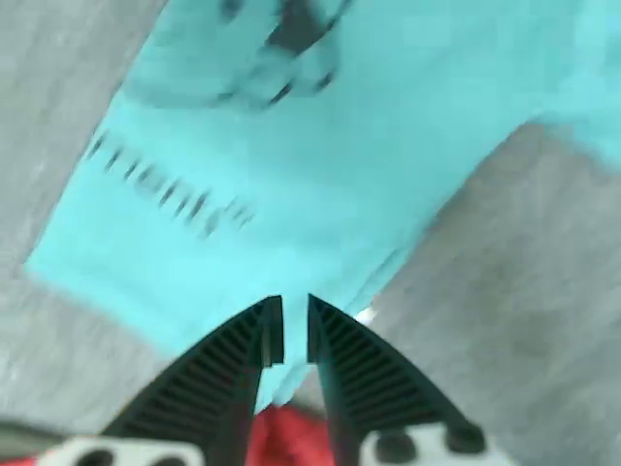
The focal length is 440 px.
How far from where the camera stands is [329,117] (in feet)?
0.64

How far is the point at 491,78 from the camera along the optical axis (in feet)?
0.60

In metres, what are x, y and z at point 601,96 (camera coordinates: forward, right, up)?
(0.182, 0.121, 0.057)

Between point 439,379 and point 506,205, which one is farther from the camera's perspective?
point 439,379

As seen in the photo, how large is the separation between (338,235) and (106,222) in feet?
0.38

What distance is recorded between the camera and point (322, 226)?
0.21m

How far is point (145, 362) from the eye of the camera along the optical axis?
0.24 meters

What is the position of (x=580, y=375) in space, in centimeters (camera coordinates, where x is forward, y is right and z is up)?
(21.4, 13.2, -6.9)

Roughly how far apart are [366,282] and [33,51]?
0.19m

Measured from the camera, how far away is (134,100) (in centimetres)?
20.0

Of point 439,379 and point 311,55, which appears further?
point 439,379

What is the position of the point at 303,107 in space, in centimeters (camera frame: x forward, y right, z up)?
(19.4, -0.3, 5.6)

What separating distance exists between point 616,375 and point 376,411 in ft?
0.62

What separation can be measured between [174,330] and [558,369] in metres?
0.19

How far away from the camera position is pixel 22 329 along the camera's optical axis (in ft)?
0.78

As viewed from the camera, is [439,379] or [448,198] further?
[439,379]

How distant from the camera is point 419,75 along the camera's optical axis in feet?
0.61

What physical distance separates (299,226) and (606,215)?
0.14 metres

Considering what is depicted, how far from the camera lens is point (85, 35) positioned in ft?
0.64

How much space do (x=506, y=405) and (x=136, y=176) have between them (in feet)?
0.70

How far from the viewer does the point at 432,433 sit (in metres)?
0.08
